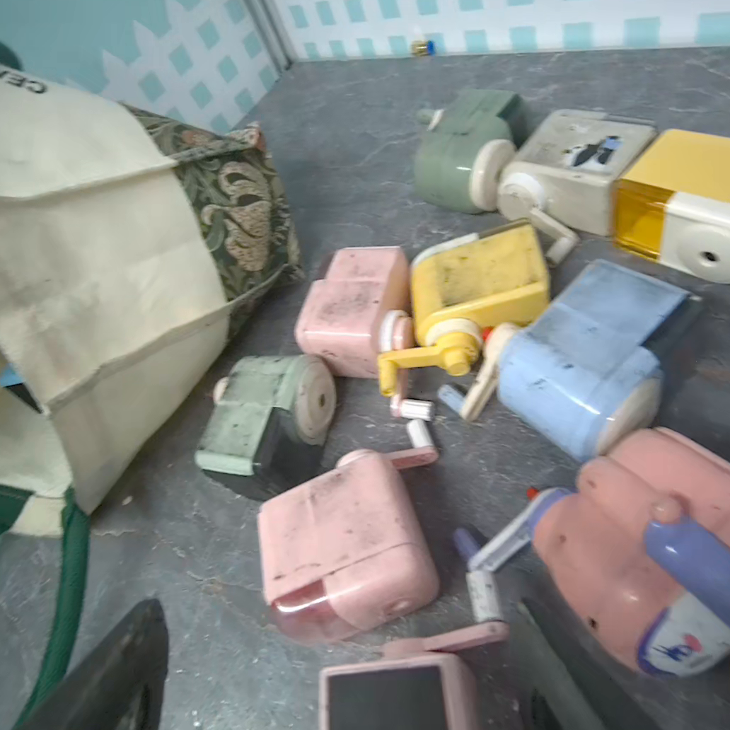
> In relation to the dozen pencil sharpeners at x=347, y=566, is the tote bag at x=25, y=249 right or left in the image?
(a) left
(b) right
a
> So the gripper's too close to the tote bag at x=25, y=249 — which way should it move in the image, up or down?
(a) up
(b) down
b
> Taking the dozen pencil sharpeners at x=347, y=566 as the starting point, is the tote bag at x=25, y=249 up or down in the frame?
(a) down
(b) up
b
